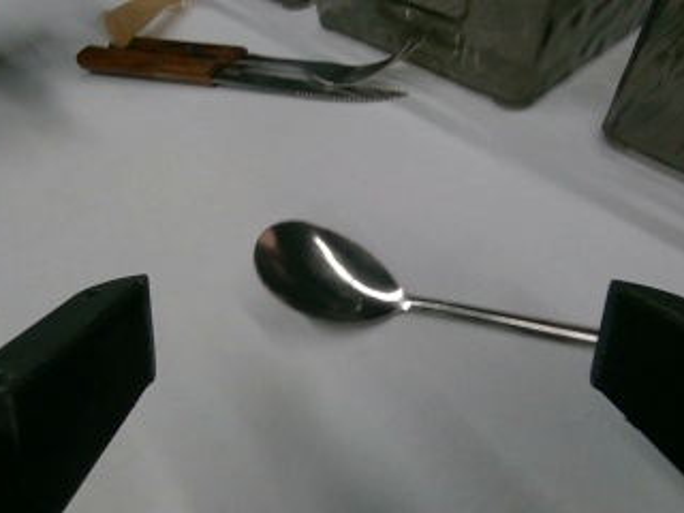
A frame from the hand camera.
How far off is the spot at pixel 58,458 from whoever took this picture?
Roughly 6.4 centimeters.

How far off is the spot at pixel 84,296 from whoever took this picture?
Roughly 8.2 centimeters.

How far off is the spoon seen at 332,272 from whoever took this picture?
Roughly 15.1 centimeters.

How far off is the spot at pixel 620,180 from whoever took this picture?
Roughly 17.6 centimeters.

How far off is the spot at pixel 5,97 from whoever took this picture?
Roughly 28.1 centimeters.

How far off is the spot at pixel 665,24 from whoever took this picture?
Roughly 15.9 centimeters.

